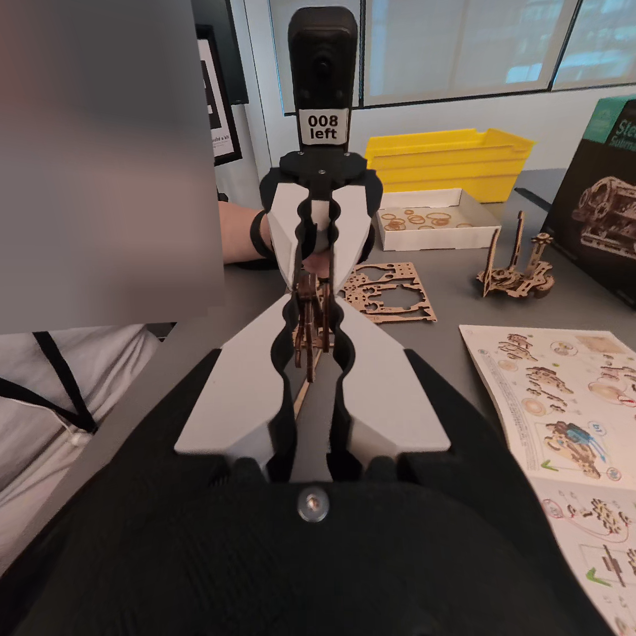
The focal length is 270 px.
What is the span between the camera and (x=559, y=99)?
7.163 feet

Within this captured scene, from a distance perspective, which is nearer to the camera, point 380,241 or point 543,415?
point 543,415

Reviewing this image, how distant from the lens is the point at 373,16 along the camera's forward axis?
2043 millimetres

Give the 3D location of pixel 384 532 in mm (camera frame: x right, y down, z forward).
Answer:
(11, 37, 46)

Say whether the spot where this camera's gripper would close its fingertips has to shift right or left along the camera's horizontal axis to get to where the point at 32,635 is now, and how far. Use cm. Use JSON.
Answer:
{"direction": "left", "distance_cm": 4.0}

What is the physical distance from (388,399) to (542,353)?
0.257m

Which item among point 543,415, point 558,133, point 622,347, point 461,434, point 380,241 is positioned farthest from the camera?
point 558,133

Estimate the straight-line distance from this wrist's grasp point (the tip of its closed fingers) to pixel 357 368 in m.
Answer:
0.075

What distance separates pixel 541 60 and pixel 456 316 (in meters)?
3.162

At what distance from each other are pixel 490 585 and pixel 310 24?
0.254m

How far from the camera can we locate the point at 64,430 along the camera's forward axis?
251 millimetres

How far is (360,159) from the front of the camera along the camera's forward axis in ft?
0.740

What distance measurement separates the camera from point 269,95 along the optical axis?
2.351 meters

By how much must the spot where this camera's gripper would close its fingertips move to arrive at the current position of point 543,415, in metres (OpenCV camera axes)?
(0.167, 0.085, 0.043)

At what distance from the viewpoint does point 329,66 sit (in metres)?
0.181

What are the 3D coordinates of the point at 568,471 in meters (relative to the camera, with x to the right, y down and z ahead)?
(0.166, 0.101, 0.177)

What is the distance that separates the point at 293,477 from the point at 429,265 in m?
0.329

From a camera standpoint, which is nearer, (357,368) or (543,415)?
(357,368)

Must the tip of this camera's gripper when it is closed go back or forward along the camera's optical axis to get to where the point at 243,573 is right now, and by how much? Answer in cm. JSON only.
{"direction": "back", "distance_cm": 11.1}

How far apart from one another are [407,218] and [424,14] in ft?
8.709

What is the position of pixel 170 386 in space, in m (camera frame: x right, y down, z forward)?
(-0.146, 0.067, 0.263)

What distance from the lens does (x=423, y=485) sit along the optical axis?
0.056 meters

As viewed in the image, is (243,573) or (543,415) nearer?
(243,573)

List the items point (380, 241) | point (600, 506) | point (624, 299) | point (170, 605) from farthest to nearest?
point (380, 241), point (624, 299), point (600, 506), point (170, 605)

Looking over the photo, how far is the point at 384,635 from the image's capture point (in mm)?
37

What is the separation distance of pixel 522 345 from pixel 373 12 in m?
2.949

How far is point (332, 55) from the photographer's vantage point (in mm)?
175
